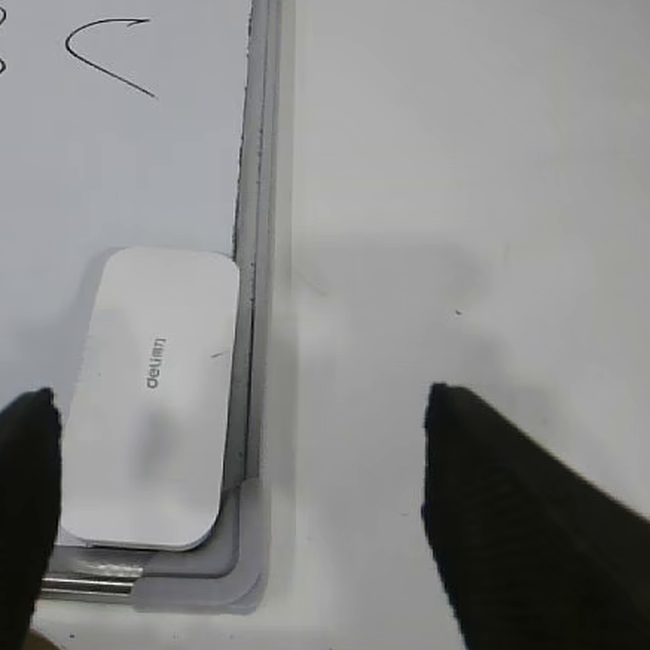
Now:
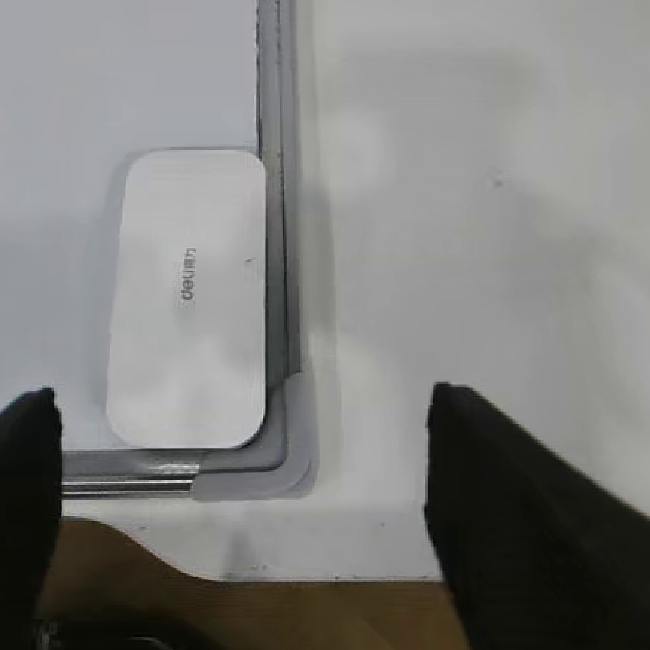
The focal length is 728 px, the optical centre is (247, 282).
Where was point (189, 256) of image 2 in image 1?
[158, 345]
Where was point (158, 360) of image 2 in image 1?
[113, 448]
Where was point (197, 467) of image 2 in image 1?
[139, 571]
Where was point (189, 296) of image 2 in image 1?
[154, 384]
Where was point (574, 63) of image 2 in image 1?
[530, 212]
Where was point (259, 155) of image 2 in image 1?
[234, 259]
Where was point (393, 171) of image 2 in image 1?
[360, 291]
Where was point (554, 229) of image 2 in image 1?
[510, 360]
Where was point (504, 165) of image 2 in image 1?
[465, 296]
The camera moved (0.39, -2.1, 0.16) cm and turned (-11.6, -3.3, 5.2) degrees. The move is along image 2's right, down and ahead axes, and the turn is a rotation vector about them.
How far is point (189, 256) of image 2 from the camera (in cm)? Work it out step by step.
In image 1: (158, 345)
Lens distortion: small
Corrected for the turn = (158, 345) rotated by (11.6, 3.3, -5.2) degrees = (200, 203)
Parallax in y = 203 - 256 = -53 px
Pixels from centre = 203 - 282 = -79 px
Depth = (focal length · move down - pixels from centre · move ahead) / parallax = (728 · (-2.1) - (-79) · 0.16) / (-53) = (-1528.8 - (-12.64)) / (-53) = -1516.16 / (-53) = 28.6 cm
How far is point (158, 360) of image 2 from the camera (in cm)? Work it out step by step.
In image 1: (113, 448)
Lens distortion: small
Corrected for the turn = (113, 448) rotated by (11.6, 3.3, -5.2) degrees = (167, 306)
Parallax in y = 306 - 360 = -54 px
Pixels from centre = 306 - 282 = 24 px
Depth = (focal length · move down - pixels from centre · move ahead) / parallax = (728 · (-2.1) - 24 · 0.16) / (-54) = (-1528.8 - 3.84) / (-54) = -1532.64 / (-54) = 28.4 cm
